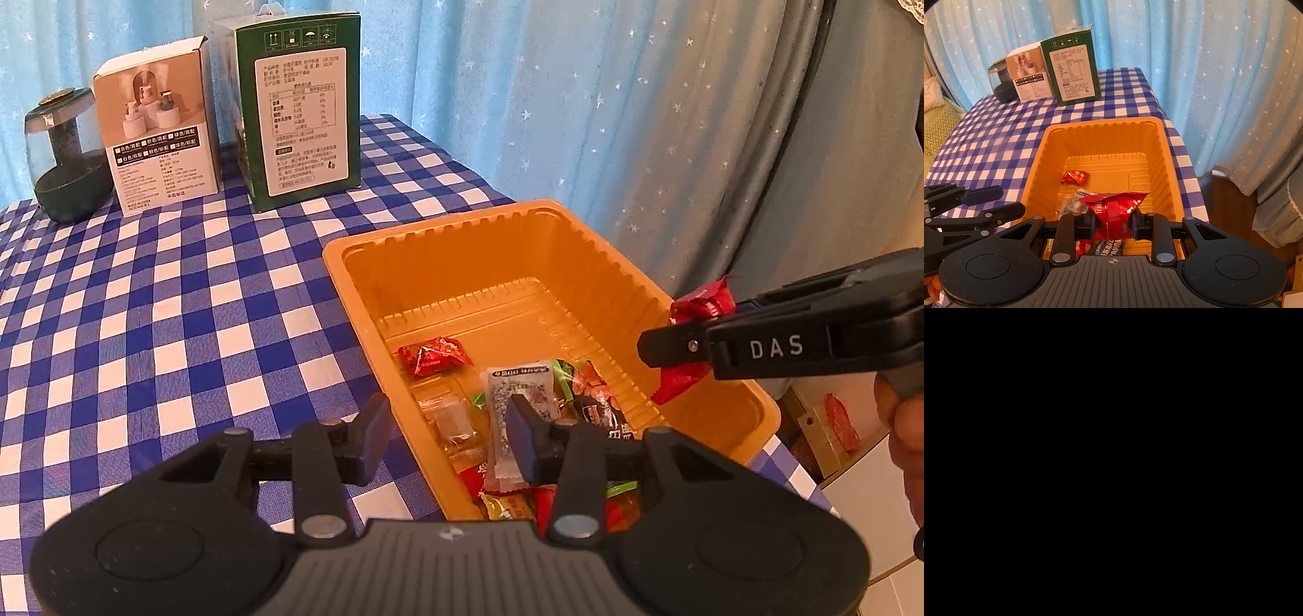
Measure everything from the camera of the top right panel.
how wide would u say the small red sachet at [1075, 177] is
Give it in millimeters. It measures about 26 mm.
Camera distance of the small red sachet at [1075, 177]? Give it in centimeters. The camera is 29.8 cm from the small red sachet at [1075, 177].
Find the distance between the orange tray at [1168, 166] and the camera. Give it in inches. That's 9.4 in.
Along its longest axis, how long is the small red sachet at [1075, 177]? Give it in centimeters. 4.5 cm.
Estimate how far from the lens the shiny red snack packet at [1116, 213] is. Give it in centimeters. The camera is 11.3 cm from the shiny red snack packet at [1116, 213].
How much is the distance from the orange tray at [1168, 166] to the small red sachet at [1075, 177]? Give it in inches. Roughly 6.1 in in a straight line.
